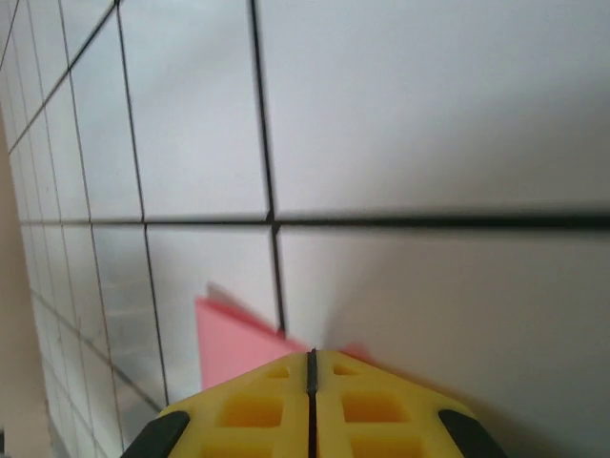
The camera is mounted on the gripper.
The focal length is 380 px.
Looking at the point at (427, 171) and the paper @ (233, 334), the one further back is the paper @ (233, 334).
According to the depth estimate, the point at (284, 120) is 3.8 inches from the camera.
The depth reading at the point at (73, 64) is 9.3 inches.
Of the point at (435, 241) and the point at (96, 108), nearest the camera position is the point at (435, 241).
